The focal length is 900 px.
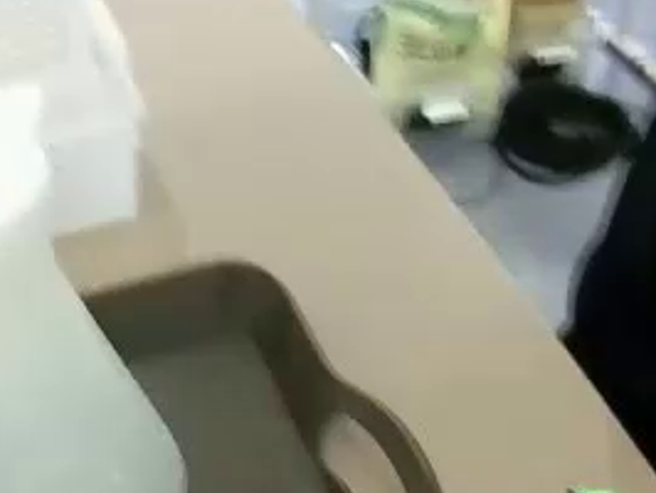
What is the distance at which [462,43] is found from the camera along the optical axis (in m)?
1.896

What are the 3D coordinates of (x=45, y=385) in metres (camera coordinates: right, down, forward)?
(-0.091, 0.044, 0.274)

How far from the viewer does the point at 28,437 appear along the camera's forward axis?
0.283 meters

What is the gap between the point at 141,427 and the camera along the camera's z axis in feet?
1.068

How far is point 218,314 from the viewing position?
42.6 cm

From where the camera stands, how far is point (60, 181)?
46.7 cm

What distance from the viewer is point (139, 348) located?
425 millimetres

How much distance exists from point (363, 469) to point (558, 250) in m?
1.496

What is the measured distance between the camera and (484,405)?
0.411 m

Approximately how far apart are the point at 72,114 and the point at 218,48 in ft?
0.437

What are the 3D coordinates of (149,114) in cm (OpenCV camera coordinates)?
(-12.1, -9.1, 59.9)

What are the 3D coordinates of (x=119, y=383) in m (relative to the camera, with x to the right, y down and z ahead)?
(-0.074, 0.048, 0.309)

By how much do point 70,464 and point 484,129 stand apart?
1890mm

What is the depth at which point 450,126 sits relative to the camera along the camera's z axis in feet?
6.863

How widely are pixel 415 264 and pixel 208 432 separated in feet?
0.514

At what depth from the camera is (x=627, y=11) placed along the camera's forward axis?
254.1 centimetres

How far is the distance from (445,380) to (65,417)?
19.8 centimetres

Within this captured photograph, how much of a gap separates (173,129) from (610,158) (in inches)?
63.49
